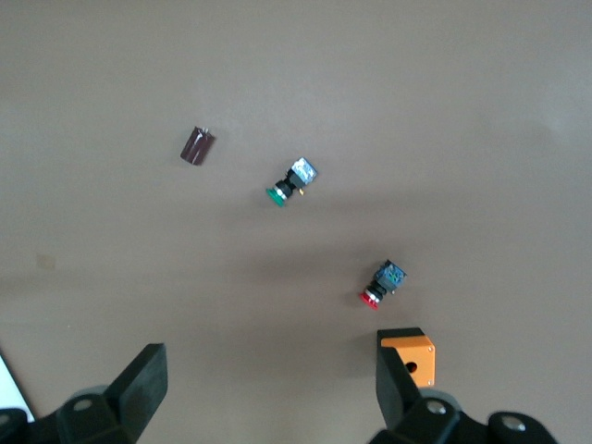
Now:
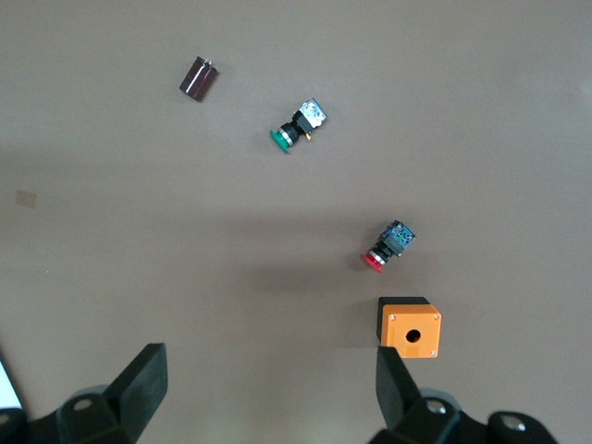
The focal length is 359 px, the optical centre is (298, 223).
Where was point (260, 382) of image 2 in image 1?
[271, 415]
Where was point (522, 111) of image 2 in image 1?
[498, 154]
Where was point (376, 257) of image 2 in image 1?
[371, 296]
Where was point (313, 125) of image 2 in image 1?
[304, 181]
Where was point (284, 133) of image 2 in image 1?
[278, 190]
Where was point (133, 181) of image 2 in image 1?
[142, 240]
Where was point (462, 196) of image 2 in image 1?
[448, 234]
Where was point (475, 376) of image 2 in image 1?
[472, 397]
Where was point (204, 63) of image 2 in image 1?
[201, 132]
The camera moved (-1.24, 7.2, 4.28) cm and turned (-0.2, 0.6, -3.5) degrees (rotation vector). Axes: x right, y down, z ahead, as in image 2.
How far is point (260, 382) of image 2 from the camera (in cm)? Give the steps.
Match in image 1: (271, 415)
Lens distortion: small
Corrected for the turn = (271, 415) rotated by (0.2, -0.6, 3.5) degrees = (256, 411)
Disparity in y = 411 - 382 = 29 px
Pixels from centre = 411 - 223 = 188 px
Depth = (focal length * move down - pixels from centre * move ahead) / disparity = (359 * 7.2 - 188 * 4.28) / 29 = (2584.8 - 804.64) / 29 = 1780.16 / 29 = 61.4 cm
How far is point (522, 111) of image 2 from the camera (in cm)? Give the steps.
Match in image 1: (498, 154)
Lens distortion: small
Corrected for the turn = (498, 154) rotated by (0.2, -0.6, 3.5) degrees = (497, 165)
Disparity in y = 165 - 111 = 54 px
Pixels from centre = 165 - 223 = -58 px
Depth = (focal length * move down - pixels from centre * move ahead) / disparity = (359 * 7.2 - (-58) * 4.28) / 54 = (2584.8 - (-248.24)) / 54 = 2833.04 / 54 = 52.5 cm
